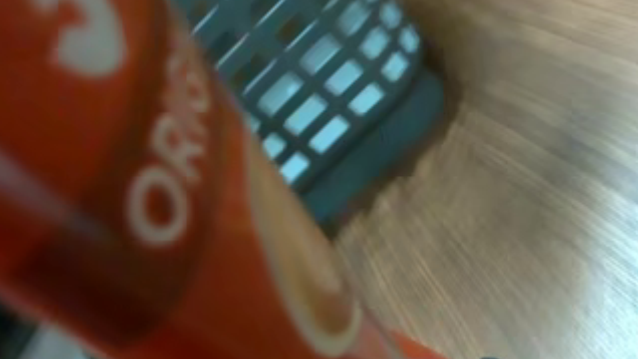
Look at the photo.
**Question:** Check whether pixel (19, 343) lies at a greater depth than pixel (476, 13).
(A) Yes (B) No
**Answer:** B

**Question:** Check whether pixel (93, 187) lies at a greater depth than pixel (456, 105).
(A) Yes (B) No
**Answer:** B

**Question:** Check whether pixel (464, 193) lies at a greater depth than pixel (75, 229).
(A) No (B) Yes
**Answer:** B

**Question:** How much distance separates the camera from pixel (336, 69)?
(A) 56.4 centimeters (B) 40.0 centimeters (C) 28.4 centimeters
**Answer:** B

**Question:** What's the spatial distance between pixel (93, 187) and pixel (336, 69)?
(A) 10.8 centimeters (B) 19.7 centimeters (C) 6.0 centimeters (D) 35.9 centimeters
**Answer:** D

